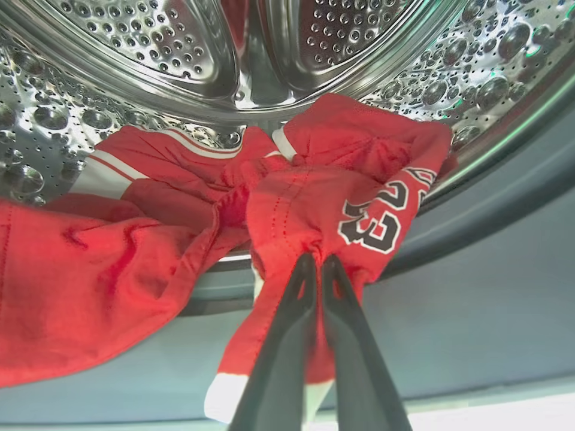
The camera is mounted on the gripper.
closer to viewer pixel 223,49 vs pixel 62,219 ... Pixel 62,219.
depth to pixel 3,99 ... 262mm.
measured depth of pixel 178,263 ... 151mm.
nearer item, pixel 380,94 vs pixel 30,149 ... Pixel 30,149.
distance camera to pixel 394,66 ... 314mm.
